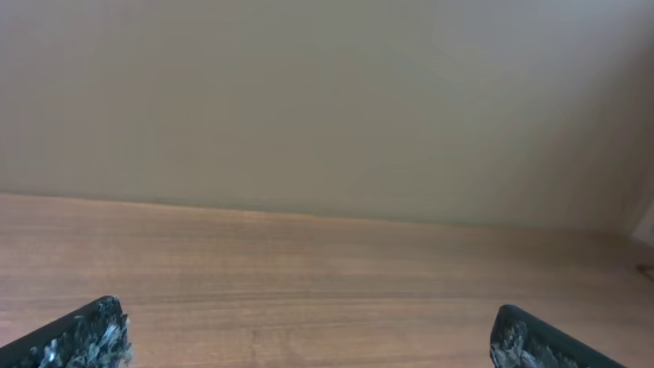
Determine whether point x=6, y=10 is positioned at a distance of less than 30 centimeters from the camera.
Nope.
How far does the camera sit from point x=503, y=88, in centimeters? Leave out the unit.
70.1
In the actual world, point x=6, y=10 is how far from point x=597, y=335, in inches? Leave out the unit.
34.1
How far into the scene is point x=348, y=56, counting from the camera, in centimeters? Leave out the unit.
60.2
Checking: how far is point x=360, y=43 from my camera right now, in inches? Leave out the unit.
23.6
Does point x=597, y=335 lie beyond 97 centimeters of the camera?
Nope.
